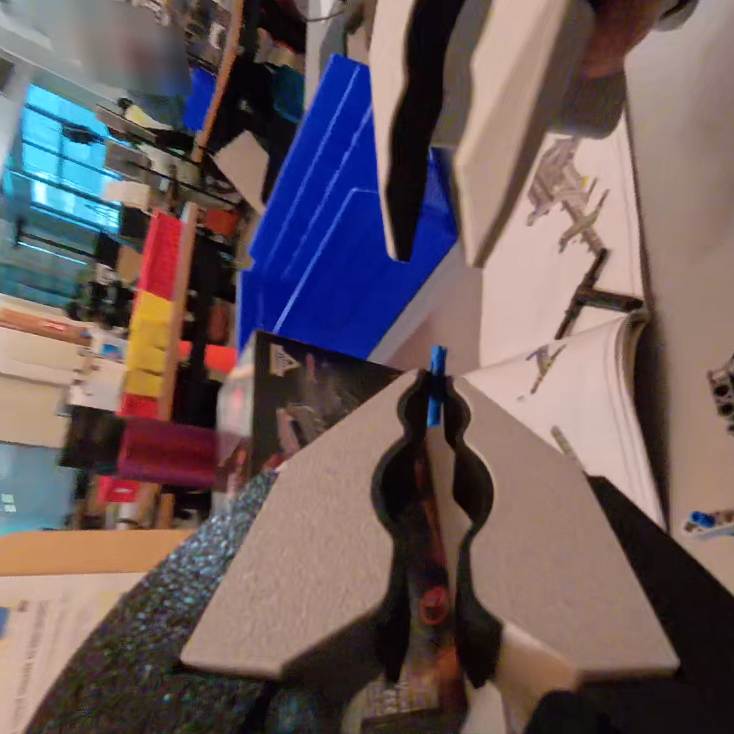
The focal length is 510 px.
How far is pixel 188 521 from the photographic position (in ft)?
8.26

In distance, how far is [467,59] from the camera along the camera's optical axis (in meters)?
0.18

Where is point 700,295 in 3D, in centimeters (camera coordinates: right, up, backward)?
(16.0, 3.3, -23.0)

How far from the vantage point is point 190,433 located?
0.51m

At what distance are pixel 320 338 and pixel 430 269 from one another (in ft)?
0.41

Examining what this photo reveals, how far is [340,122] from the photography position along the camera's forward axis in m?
0.56

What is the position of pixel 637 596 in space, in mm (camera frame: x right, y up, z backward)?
(39, -33, -65)

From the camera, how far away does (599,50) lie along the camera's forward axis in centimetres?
14.7

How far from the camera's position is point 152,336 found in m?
1.95

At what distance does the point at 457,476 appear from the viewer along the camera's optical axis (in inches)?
4.03

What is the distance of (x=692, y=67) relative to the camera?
0.27 metres

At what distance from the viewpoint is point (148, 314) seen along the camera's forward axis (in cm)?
198.6

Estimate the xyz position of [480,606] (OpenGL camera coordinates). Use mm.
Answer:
(16, -34, -66)
